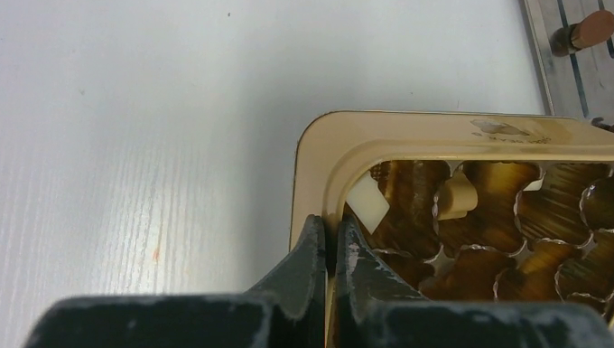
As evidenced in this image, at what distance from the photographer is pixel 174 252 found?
0.239 m

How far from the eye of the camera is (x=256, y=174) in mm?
251

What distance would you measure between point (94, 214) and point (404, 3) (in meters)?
0.245

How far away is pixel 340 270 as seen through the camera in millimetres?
93

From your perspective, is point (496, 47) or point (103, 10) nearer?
point (103, 10)

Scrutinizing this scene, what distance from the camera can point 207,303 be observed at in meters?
0.035

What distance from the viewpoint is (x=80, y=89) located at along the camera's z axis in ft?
0.759

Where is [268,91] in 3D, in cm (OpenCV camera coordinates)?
(-2.4, -5.3, 25.3)

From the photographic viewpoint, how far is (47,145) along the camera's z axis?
227mm

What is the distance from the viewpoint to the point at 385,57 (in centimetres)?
27.1

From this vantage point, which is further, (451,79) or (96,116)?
(451,79)

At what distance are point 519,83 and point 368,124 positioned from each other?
0.203 meters

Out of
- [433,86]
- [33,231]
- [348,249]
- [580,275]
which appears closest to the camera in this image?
[348,249]

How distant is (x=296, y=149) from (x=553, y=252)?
0.150 m

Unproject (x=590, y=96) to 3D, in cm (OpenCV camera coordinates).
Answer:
(23.9, -6.6, 30.8)

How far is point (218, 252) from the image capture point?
245 millimetres

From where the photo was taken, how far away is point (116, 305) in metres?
0.035

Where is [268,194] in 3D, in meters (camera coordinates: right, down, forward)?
(-0.024, 0.013, 0.252)

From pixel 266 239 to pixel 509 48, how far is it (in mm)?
236

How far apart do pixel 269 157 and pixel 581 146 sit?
0.171 meters

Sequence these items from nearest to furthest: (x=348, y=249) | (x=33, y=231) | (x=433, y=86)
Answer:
(x=348, y=249)
(x=33, y=231)
(x=433, y=86)

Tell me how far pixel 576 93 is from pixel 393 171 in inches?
8.49

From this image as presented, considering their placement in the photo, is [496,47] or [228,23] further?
[496,47]
